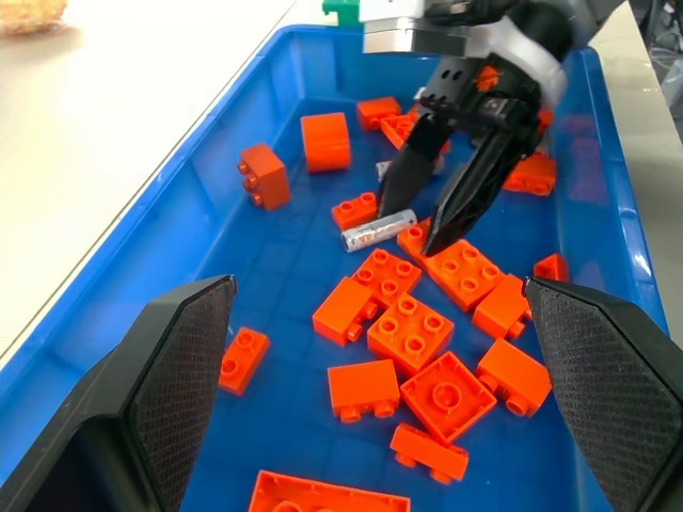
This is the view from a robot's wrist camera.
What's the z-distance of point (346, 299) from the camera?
about 0.211 meters
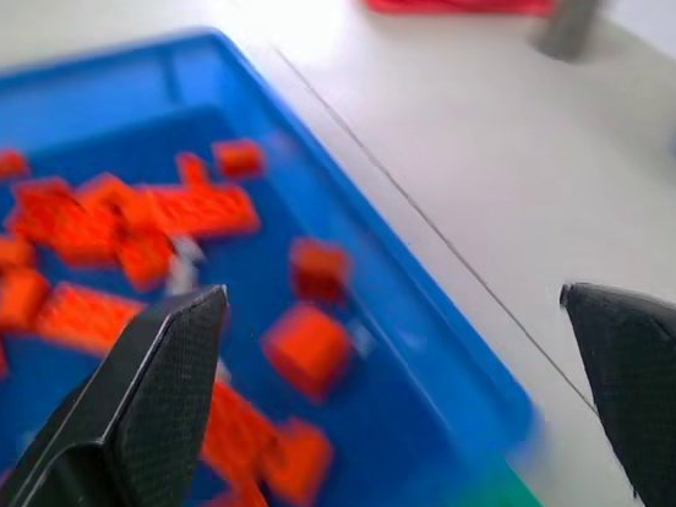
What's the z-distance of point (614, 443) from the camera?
about 0.085 meters
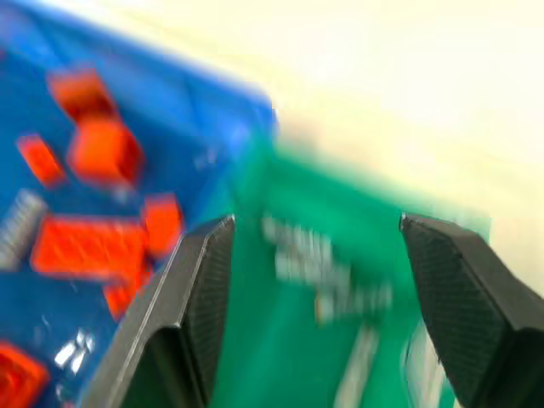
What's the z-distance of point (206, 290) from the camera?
about 0.071 meters
